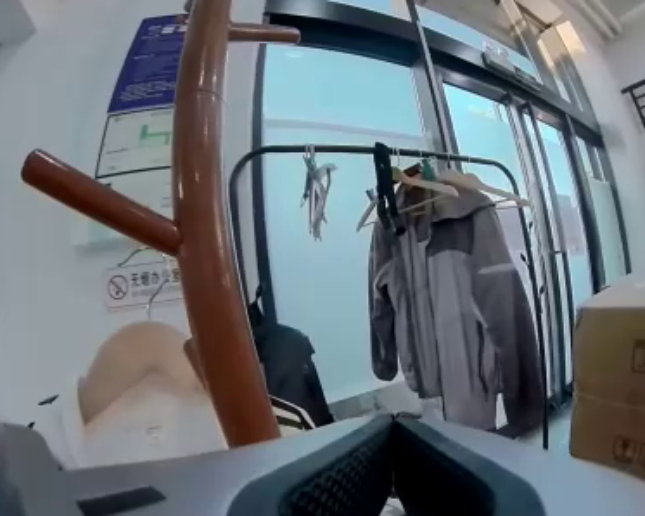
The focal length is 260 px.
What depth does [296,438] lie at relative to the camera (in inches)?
3.44

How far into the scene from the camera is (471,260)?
2.060 feet

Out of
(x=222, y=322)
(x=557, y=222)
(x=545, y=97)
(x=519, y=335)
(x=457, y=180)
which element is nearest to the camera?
(x=222, y=322)

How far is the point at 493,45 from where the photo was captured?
4.725 ft

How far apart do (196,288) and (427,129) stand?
151.4cm

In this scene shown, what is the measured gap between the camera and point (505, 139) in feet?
4.74

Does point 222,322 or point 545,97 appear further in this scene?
point 545,97

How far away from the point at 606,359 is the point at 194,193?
44.0 cm

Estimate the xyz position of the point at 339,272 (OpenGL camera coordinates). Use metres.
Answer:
(0.064, -0.056, -1.003)

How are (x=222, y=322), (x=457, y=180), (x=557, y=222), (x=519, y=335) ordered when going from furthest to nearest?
(x=557, y=222)
(x=457, y=180)
(x=519, y=335)
(x=222, y=322)

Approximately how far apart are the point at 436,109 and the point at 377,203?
0.90 meters

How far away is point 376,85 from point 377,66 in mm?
169

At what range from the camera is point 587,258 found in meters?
1.46

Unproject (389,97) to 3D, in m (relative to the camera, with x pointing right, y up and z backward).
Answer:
(0.332, 0.912, -1.332)

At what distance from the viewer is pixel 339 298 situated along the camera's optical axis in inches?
39.29

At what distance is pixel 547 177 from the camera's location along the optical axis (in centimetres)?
139.7

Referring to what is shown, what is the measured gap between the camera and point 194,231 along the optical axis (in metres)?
0.14

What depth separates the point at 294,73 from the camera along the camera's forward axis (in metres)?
1.24

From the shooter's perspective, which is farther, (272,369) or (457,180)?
(457,180)

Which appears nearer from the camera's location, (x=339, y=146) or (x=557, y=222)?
(x=339, y=146)

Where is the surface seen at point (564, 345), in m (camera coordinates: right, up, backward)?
(1.694, -0.617, -1.268)

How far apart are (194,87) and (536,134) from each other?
2270 mm

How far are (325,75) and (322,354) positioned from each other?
1368 millimetres
